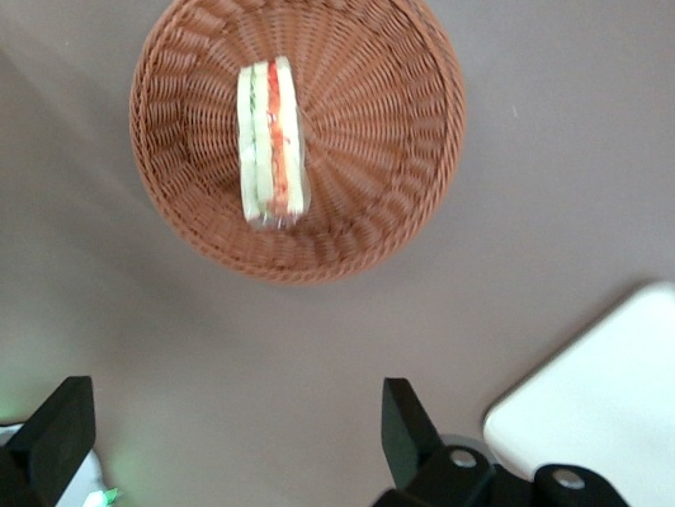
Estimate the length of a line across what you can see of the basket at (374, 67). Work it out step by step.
Actual size ≈ 29.0 cm
Edge pixels: (131, 114), (463, 114)
Apparent size = 463 - 131 = 332 px
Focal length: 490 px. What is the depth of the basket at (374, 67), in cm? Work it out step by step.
Distance from the camera = focal length × actual size / apparent size = 490 × 29.0 / 332 = 42.8 cm
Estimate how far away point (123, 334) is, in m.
0.58
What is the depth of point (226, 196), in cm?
50.0
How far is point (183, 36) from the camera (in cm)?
42.6
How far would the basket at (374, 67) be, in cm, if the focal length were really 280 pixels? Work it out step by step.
Distance from the camera = focal length × actual size / apparent size = 280 × 29.0 / 332 = 24.5 cm
